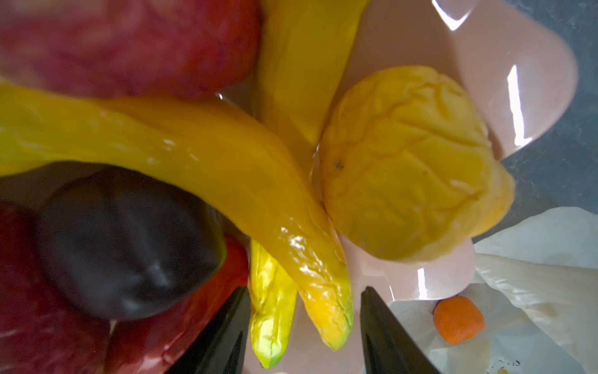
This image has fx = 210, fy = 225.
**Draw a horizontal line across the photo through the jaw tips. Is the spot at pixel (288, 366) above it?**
No.

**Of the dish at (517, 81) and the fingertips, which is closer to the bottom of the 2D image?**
The fingertips.

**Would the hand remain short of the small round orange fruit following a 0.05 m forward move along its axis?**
Yes.

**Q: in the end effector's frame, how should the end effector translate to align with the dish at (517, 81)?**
Right by 0.078 m, up by 0.084 m.

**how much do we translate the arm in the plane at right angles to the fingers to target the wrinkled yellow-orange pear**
Right by 0.029 m, up by 0.066 m.

